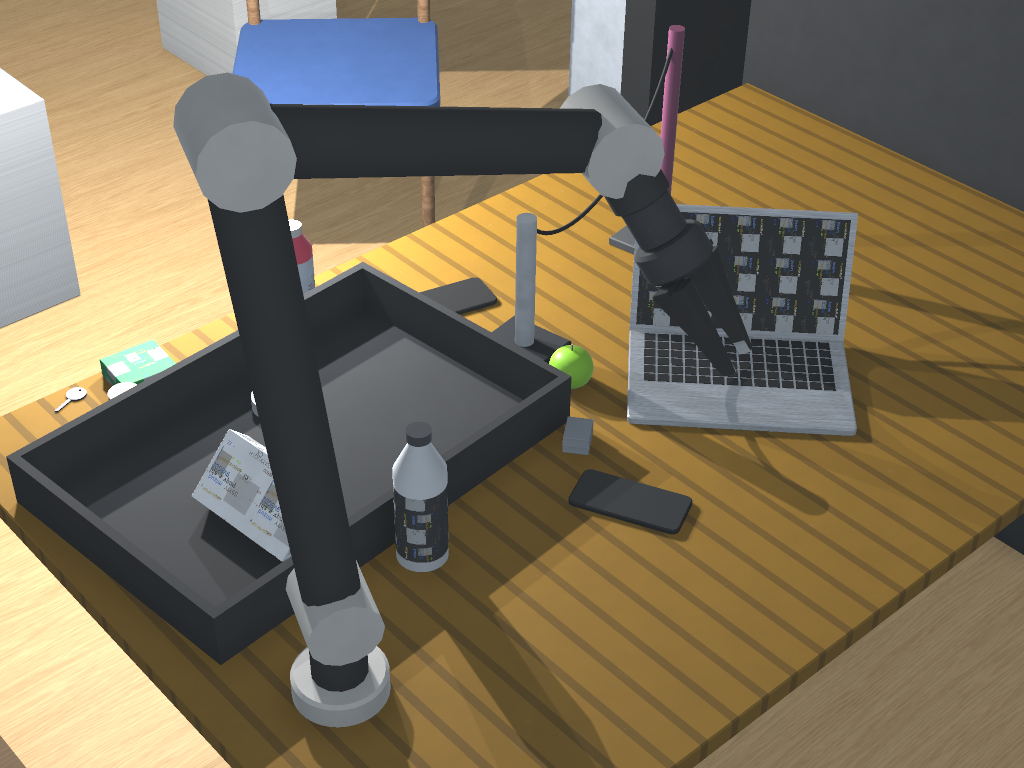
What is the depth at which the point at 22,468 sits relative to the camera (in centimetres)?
192.4

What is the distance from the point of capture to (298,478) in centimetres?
150.6

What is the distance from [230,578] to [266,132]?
76.7cm

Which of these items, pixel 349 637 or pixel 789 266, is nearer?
pixel 349 637

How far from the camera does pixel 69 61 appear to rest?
439.9 centimetres

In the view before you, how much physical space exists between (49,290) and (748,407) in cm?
186.5

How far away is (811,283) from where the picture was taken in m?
2.233

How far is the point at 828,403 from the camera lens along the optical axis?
84.46 inches

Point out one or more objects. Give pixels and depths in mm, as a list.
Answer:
- laptop (780, 320): 2255 mm
- key (73, 396): 2153 mm

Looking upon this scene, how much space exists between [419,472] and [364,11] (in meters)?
3.130

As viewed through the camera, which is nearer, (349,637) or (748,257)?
(349,637)

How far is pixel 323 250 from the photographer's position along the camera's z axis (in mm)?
3651

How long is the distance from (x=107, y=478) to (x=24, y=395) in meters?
1.285

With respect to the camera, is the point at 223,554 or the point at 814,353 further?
the point at 814,353

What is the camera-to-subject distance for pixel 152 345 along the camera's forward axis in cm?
220.4

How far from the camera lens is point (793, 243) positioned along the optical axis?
87.15 inches

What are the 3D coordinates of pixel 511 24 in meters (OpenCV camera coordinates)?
(-0.001, -1.051, 4.622)

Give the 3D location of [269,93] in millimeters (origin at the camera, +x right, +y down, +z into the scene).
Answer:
(-503, -603, 3278)
